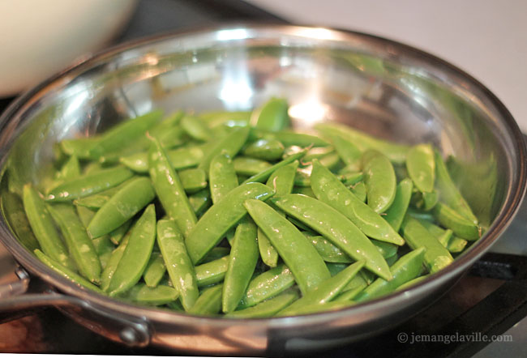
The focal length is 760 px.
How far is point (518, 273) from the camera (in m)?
0.415
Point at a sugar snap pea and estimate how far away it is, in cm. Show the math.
Position in the image: (334, 229)
Endpoints: (282, 195), (389, 270)
Apparent size = sqrt((389 - 282)**2 + (270 - 195)**2) = 131 px
Actual size ~ 6.8 cm
Depth = focal length * actual size / apparent size = 760 * 6.8 / 131 = 39.5 cm
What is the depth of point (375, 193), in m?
0.423
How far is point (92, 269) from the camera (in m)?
0.406
